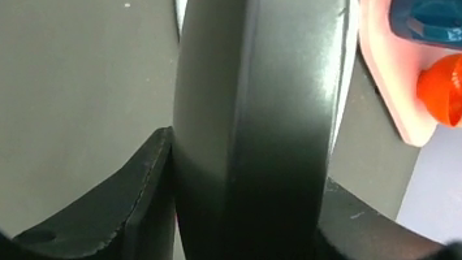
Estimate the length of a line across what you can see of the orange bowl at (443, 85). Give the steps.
Actual size: about 9.7 cm
Edge pixels: (443, 57), (443, 124)
Apparent size = 124 - 57 = 67 px
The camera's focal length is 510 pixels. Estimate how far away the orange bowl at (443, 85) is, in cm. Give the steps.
Depth = focal length * actual size / apparent size = 510 * 9.7 / 67 = 73.8 cm
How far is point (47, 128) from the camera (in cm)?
32.7
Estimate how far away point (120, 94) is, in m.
0.369
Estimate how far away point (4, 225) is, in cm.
31.5
